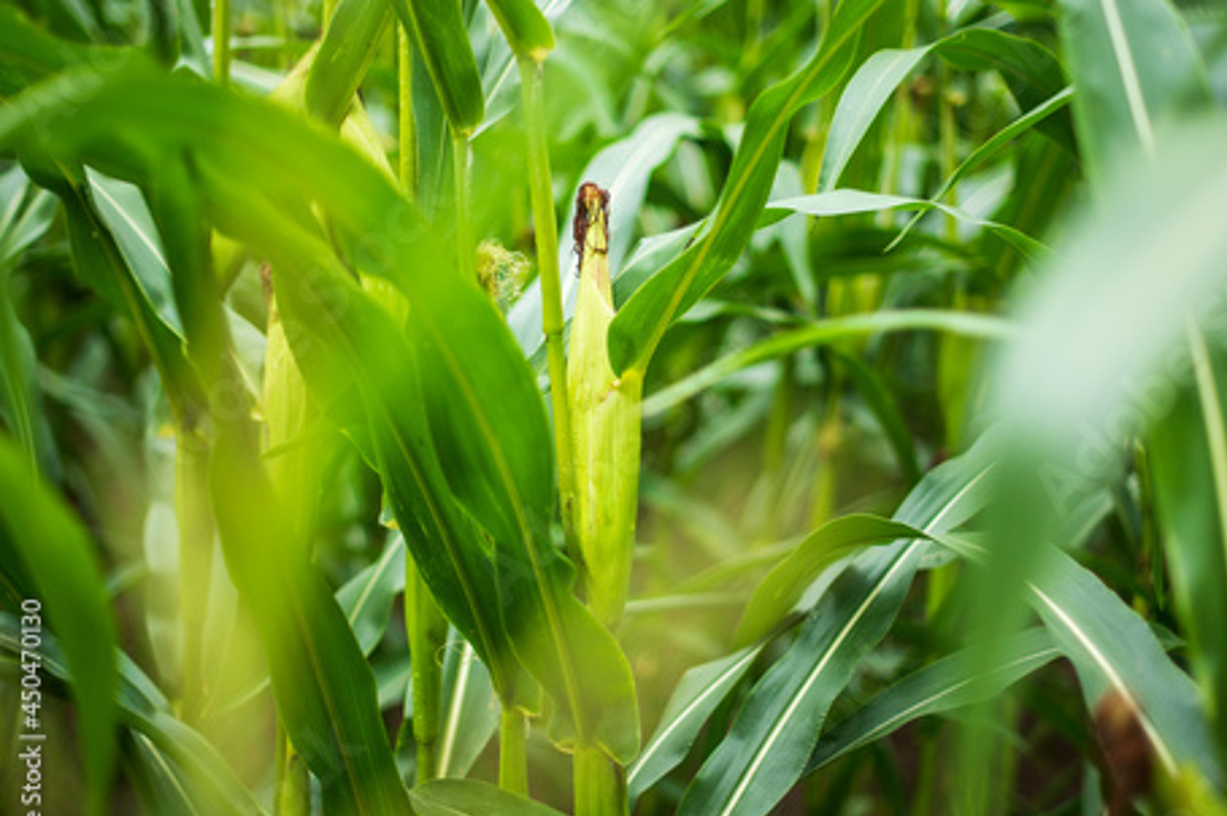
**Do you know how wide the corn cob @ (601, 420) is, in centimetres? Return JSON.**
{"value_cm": 4.2}

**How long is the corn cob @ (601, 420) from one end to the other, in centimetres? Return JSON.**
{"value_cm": 28.7}

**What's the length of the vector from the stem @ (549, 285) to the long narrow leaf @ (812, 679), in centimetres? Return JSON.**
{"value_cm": 34.8}

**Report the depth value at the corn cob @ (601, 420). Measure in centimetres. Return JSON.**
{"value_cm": 80.4}

